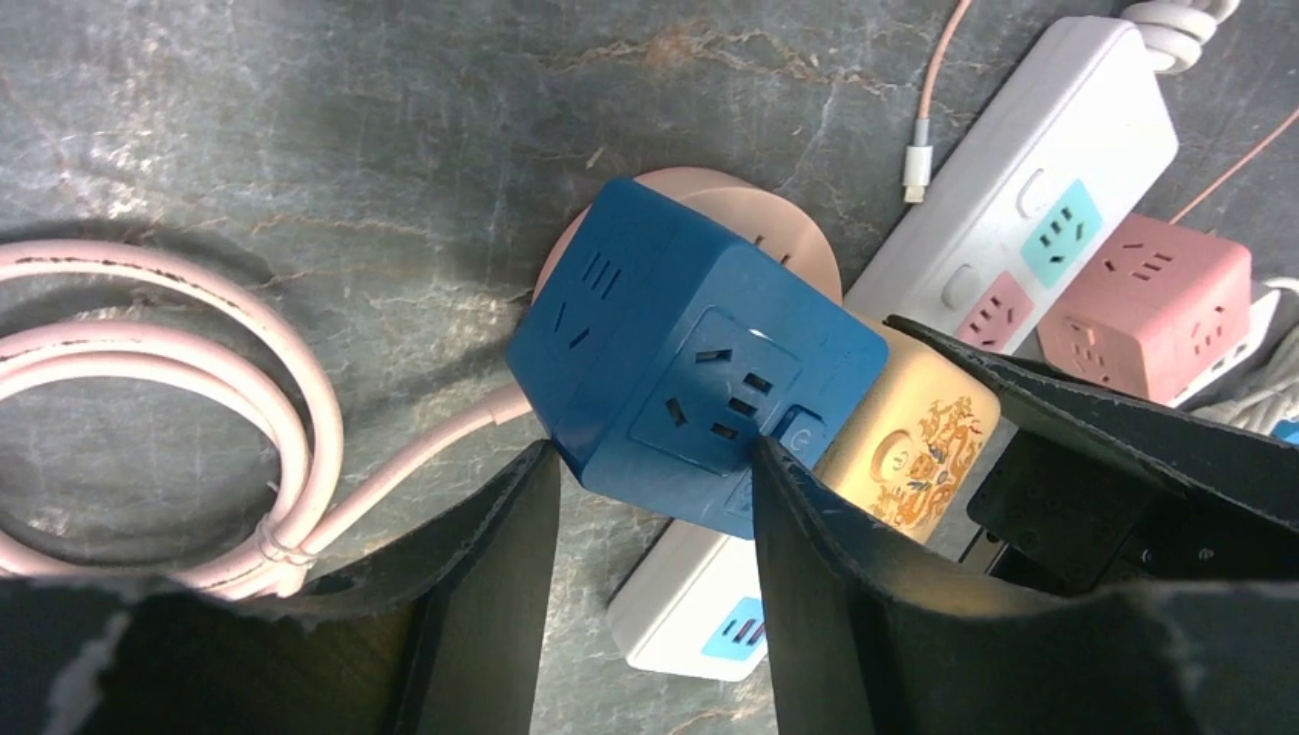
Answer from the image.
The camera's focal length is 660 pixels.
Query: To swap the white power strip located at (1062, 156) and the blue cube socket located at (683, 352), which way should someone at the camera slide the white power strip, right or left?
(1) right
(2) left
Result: (2) left
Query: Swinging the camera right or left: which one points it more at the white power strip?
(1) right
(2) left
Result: (1) right
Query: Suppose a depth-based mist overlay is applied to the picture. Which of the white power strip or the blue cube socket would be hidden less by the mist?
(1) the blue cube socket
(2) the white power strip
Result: (1) the blue cube socket
